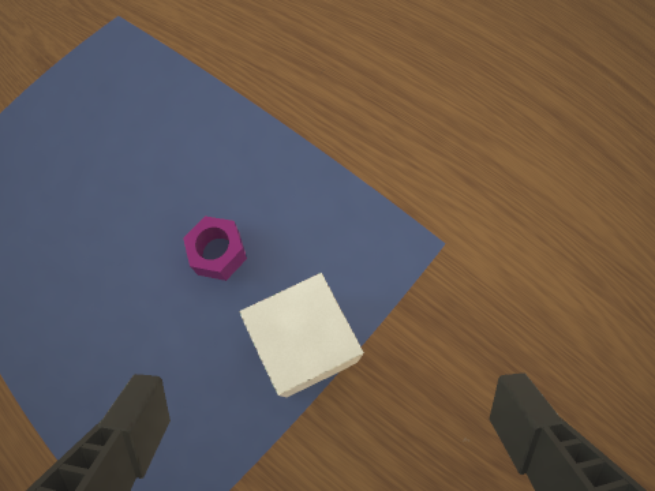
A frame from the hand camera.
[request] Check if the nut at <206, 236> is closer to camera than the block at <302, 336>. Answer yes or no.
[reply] no
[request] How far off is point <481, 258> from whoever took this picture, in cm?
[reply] roughly 20.4 cm
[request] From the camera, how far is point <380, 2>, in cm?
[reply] roughly 27.9 cm
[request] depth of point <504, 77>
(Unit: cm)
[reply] roughly 25.2 cm
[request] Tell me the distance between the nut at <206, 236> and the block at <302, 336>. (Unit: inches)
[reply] roughly 3.0 in
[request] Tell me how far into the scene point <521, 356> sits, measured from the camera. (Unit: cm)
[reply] roughly 18.5 cm
